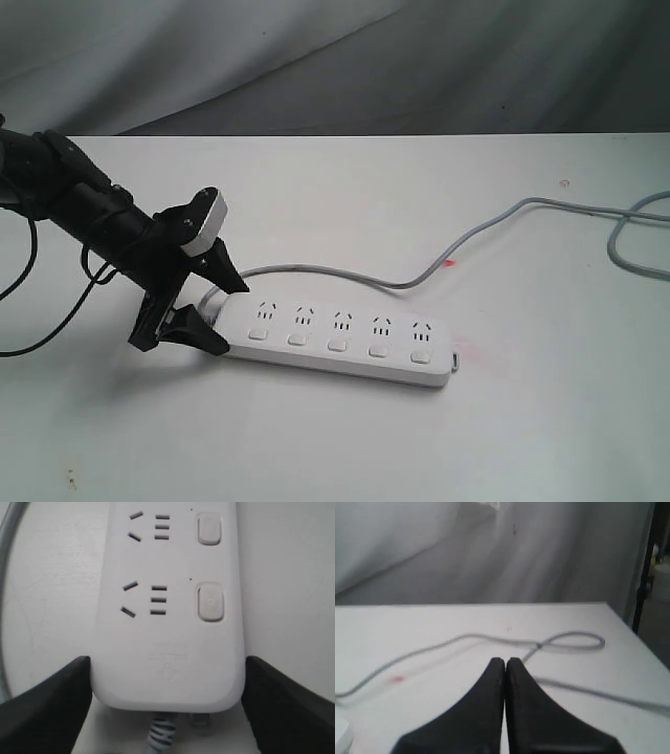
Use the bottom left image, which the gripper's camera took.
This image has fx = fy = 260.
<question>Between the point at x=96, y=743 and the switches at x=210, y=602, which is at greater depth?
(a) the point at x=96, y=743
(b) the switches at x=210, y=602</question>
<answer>(b)</answer>
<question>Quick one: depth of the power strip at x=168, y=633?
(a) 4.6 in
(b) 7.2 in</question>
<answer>(a)</answer>
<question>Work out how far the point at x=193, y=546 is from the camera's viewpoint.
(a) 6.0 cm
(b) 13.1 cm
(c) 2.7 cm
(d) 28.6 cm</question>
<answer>(b)</answer>
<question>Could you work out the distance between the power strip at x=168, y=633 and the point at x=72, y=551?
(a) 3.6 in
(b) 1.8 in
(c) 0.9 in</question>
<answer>(a)</answer>
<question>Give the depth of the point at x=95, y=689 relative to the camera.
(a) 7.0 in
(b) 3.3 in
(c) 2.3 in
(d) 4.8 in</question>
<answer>(b)</answer>
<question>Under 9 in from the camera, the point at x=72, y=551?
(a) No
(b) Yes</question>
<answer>(b)</answer>
